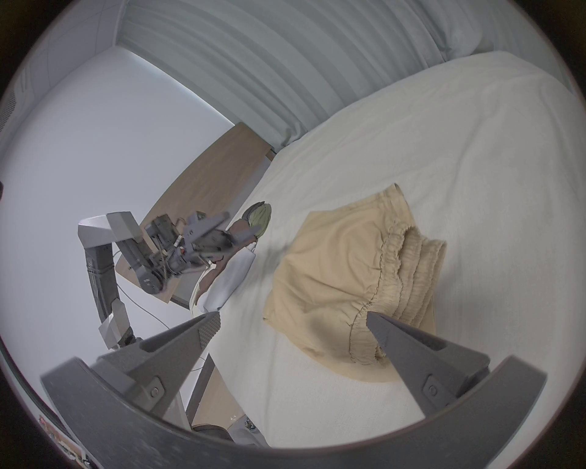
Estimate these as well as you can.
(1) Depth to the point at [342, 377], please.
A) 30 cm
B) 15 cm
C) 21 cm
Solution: B) 15 cm
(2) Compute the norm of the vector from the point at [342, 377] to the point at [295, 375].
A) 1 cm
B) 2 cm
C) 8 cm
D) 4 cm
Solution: C) 8 cm
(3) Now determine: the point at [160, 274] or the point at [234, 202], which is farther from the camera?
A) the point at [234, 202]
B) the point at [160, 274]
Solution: A) the point at [234, 202]
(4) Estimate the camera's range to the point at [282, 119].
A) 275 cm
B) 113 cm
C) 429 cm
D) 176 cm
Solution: B) 113 cm
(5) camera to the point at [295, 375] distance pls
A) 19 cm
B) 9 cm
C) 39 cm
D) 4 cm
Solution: A) 19 cm
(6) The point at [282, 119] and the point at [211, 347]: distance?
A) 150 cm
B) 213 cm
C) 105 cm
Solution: A) 150 cm
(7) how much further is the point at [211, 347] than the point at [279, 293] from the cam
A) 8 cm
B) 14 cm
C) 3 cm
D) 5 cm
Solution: B) 14 cm
